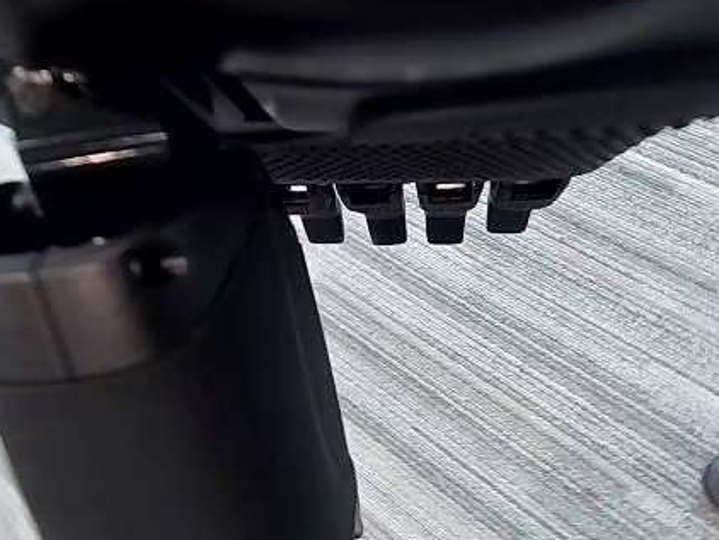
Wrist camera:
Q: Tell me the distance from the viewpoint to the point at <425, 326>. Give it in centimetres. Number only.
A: 61.9
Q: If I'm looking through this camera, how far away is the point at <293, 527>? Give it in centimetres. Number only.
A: 6.5
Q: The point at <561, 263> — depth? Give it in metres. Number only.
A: 0.579
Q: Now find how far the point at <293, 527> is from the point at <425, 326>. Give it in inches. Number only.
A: 22.1
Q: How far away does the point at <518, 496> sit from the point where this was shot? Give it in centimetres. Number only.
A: 53.2
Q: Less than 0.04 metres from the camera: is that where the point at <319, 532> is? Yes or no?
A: no
